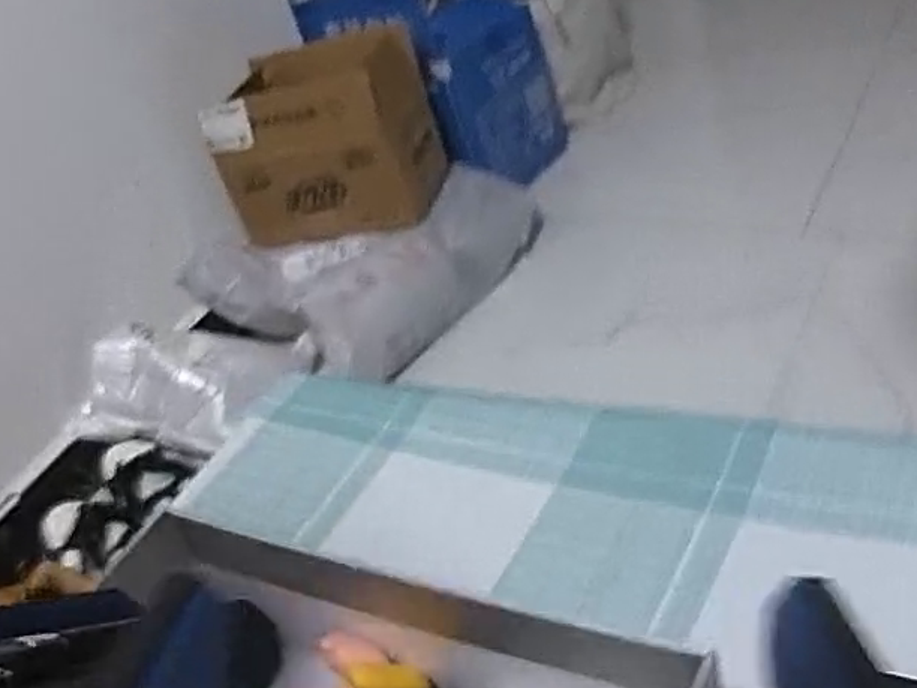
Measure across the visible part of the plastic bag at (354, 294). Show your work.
Real span ≈ 40.5 cm
Endpoints: (250, 329), (532, 236)
Span in the image = sqrt((532 - 250)^2 + (329 - 236)^2) = 297 px
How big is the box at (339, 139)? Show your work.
Real span ≈ 29.6 cm
Endpoints: (218, 174), (431, 113)
Span in the image = sqrt((431 - 218)^2 + (174 - 113)^2) = 222 px
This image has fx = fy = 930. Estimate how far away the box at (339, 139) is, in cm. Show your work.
Distance from the camera = focal length * real span / span in the image = 930 * 29.6 / 222 = 124.0 cm
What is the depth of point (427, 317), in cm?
116.2
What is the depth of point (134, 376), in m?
1.091
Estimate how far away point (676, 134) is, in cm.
148.8
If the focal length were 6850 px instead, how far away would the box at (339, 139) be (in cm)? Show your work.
Distance from the camera = focal length * real span / span in the image = 6850 * 29.6 / 222 = 913.3 cm
